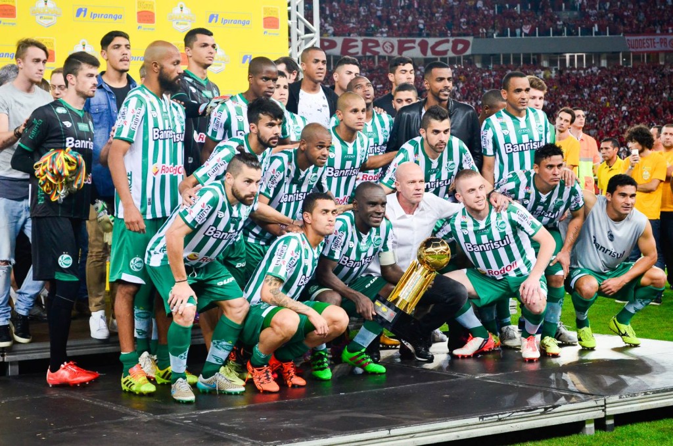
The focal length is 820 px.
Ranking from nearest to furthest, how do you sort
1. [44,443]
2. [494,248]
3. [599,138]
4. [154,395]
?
[44,443]
[154,395]
[494,248]
[599,138]

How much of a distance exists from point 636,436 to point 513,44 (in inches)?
1230

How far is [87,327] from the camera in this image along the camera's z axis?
6.26m

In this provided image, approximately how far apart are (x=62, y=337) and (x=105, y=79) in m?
2.14

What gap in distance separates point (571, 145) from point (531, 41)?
24.3 meters

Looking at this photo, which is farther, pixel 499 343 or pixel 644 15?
pixel 644 15

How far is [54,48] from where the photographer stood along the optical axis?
29.3 ft

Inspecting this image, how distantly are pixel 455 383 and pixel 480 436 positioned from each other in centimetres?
83

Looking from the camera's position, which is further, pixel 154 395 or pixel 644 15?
pixel 644 15

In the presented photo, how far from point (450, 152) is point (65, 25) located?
495 cm

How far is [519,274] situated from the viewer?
20.0ft

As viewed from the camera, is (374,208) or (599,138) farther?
(599,138)

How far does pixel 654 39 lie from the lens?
3294cm

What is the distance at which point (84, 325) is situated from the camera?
252 inches

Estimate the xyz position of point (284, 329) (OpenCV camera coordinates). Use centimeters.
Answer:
(-31, 63, 488)

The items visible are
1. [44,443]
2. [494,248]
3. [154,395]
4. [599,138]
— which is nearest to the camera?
[44,443]

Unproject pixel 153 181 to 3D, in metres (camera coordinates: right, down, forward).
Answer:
(-1.15, -0.26, 5.16)

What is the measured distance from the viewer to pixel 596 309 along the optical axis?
29.4ft

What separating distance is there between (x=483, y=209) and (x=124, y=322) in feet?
8.62

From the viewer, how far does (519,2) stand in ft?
118

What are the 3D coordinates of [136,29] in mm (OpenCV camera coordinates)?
(-2255, -2174, 9273)

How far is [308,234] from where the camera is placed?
17.3 ft

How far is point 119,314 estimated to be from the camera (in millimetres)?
5016
